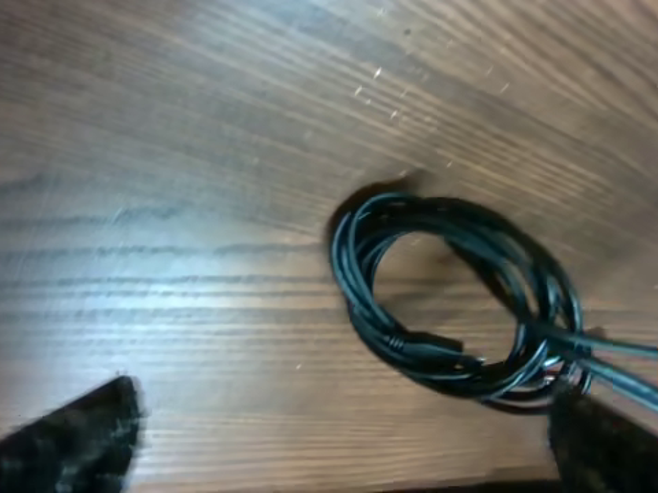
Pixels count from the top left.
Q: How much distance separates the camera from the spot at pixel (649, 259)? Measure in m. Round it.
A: 0.30 meters
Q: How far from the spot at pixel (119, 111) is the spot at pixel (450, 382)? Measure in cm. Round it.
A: 21 centimeters
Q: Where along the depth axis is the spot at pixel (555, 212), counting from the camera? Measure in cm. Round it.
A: 25 centimeters
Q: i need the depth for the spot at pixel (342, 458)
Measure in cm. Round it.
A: 31 centimeters
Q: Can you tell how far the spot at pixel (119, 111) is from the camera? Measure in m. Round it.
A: 0.16 meters
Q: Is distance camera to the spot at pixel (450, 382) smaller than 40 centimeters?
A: yes
